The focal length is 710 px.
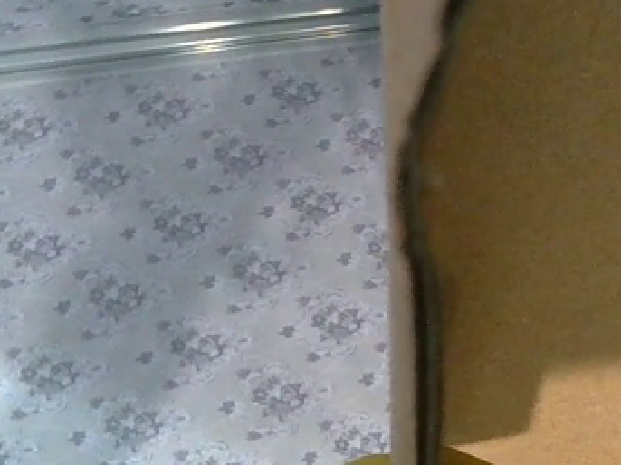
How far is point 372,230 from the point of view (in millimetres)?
699

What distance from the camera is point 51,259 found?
67.9cm

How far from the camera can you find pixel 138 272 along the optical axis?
67.9 cm

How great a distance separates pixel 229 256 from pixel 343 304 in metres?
0.118

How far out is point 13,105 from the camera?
704mm

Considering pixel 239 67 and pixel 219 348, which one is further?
pixel 239 67

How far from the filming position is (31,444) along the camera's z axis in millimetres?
648

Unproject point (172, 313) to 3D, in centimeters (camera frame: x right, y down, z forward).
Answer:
(-12.5, 7.5, 67.4)

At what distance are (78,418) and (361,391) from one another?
25.1 cm

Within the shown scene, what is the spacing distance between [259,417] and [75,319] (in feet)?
0.620

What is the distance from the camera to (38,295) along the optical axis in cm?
67.3

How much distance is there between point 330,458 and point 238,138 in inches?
12.61

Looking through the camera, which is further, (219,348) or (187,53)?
(187,53)

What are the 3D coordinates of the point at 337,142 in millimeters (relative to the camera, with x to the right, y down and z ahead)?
(28, -91, 711)

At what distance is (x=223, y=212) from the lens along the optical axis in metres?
0.693

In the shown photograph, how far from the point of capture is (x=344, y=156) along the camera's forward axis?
2.324ft

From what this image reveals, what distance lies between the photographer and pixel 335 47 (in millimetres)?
729

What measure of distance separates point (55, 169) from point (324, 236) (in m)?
0.260

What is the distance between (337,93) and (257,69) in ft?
0.272

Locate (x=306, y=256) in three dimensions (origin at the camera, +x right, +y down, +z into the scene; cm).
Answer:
(-0.2, 2.2, 68.8)
